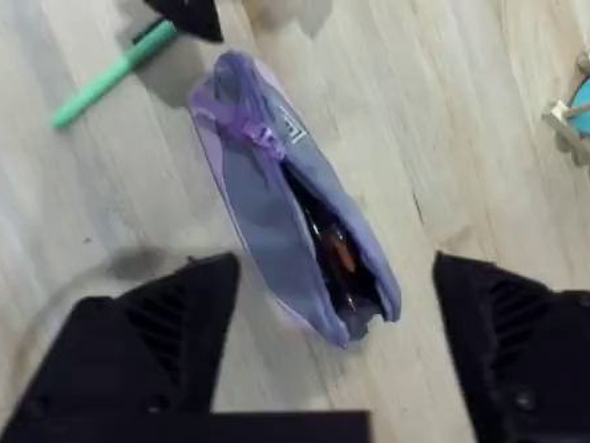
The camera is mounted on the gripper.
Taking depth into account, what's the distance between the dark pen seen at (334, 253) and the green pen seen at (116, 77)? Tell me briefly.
8.1 inches
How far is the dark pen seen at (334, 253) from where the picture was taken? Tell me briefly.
Looks like 14.7 inches.
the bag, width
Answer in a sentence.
My estimate is 3.2 inches.
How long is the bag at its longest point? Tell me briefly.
Maybe 8.8 inches.
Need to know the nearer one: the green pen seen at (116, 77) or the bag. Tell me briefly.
Should be the bag.
